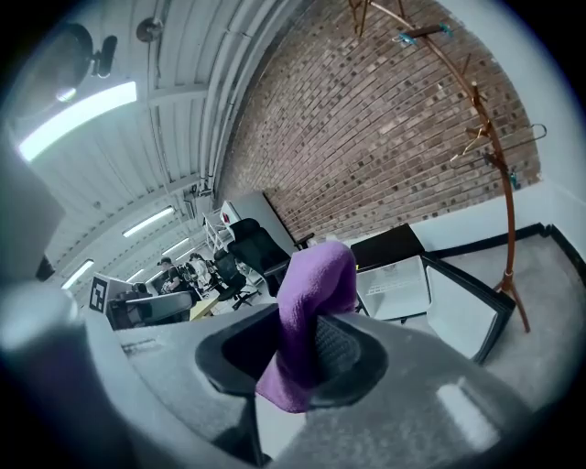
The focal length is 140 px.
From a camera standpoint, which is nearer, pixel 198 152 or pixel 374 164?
pixel 374 164

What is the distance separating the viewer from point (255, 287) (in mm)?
2683

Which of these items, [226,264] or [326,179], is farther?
[226,264]

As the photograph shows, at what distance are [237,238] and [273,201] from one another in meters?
0.952

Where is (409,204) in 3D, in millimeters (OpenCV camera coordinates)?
(865, -237, 859)

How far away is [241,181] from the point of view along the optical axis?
217.1 centimetres

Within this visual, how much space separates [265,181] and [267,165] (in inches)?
9.77

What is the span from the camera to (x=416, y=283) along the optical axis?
579mm

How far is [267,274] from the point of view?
86.6 centimetres

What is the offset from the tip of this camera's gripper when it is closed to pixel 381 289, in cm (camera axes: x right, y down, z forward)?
(51.0, 25.9, 59.8)

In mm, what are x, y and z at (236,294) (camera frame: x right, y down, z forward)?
(-987, 992, 2166)

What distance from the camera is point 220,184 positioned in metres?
2.804

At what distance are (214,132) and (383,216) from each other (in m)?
2.280

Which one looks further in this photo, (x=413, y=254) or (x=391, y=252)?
(x=391, y=252)

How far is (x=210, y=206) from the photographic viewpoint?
12.109 feet

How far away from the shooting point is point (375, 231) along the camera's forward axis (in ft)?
3.809

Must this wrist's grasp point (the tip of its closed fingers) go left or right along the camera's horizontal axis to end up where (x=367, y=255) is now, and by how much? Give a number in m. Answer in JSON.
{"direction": "right", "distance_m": 0.423}

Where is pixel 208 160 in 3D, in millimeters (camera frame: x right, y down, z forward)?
(-1478, -1292, 1985)

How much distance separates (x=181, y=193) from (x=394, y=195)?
3.954m

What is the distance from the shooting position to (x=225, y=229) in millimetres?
2768

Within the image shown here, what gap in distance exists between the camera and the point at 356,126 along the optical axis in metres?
0.816

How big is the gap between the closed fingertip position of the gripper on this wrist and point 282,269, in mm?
719

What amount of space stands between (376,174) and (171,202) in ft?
13.163

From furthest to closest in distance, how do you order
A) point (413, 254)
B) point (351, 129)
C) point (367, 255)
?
point (351, 129) → point (367, 255) → point (413, 254)

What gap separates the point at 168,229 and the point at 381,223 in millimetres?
4974

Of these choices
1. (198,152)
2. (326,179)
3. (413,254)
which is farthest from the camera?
(198,152)

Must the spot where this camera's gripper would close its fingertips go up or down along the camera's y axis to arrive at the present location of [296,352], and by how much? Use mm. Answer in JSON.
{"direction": "down", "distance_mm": 33}
